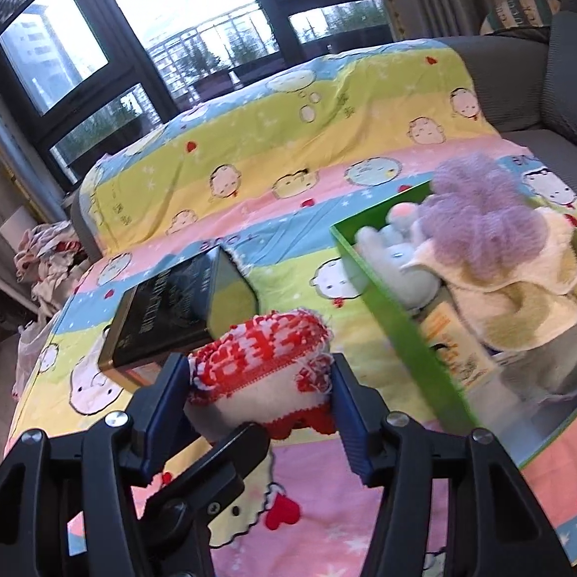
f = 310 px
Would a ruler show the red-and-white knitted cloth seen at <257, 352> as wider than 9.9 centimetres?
no
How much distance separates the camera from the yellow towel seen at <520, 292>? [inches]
Around 6.2 inches.
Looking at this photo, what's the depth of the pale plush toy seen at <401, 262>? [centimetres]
Around 21.8 centimetres.
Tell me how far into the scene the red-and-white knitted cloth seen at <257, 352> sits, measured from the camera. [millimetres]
I'd say 102 millimetres.
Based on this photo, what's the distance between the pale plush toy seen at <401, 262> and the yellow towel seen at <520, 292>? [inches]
Around 3.9 inches, point to point.
